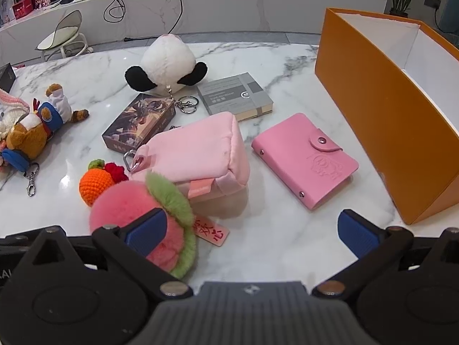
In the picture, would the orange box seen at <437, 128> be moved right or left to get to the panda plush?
left
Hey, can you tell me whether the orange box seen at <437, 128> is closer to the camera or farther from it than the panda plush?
closer
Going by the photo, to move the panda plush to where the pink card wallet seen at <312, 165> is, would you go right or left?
right
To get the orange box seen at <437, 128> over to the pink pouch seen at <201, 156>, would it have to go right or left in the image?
left
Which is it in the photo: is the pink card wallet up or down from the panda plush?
down
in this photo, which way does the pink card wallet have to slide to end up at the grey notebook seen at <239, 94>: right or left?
left
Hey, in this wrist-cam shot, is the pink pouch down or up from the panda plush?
down
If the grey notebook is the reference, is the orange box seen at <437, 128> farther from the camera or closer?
closer
